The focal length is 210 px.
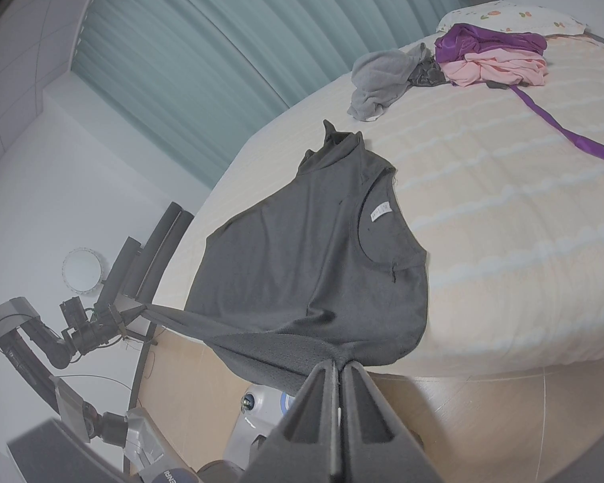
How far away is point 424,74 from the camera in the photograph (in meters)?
0.390

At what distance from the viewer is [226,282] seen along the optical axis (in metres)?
0.448

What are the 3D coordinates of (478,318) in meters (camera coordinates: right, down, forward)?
(0.150, 0.065, 0.131)

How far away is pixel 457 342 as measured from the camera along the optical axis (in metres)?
0.139

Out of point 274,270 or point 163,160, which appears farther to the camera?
point 163,160

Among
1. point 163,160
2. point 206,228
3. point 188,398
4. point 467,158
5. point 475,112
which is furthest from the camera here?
point 163,160

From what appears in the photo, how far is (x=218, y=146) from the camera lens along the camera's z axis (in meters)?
2.135

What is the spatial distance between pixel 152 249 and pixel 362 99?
2.456m

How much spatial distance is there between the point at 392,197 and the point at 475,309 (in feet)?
0.592

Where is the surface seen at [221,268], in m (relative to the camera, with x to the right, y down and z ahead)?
(-0.201, 0.066, 0.505)

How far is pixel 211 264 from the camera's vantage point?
0.570 metres

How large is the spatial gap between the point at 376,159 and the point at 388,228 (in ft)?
0.490

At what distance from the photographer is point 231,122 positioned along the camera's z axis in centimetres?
185.4

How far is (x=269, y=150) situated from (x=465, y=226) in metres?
0.853

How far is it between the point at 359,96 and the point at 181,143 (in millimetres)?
2428

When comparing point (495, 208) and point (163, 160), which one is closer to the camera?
point (495, 208)

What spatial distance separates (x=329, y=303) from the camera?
233 millimetres

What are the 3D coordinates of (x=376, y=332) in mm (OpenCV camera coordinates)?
(72, 90, 184)

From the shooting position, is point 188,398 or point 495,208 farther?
point 188,398

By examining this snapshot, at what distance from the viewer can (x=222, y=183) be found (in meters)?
1.160

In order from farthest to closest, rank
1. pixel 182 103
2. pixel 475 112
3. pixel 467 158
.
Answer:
1. pixel 182 103
2. pixel 475 112
3. pixel 467 158

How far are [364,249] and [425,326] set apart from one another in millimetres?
121

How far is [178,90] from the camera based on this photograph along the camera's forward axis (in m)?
1.605
